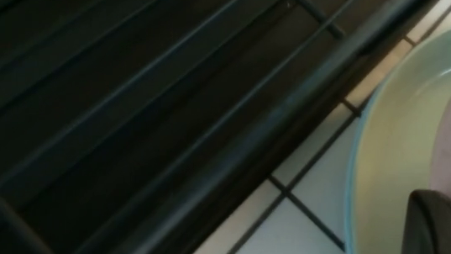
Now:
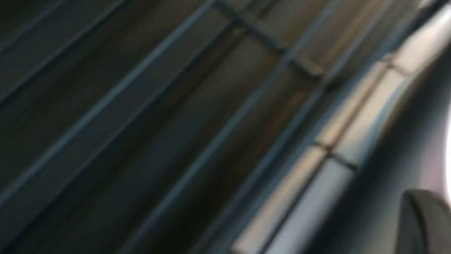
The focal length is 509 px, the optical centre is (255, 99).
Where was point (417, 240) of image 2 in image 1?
on the gripper
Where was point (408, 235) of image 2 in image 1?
on the gripper
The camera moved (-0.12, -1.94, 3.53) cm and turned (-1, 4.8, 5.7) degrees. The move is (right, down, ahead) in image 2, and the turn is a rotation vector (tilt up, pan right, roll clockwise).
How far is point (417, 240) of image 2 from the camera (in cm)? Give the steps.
In image 1: it moves with the camera, so can't triangulate
Estimated depth ≈ 9.7 cm
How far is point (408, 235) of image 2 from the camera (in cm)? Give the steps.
In image 1: it moves with the camera, so can't triangulate
Estimated depth ≈ 10.7 cm
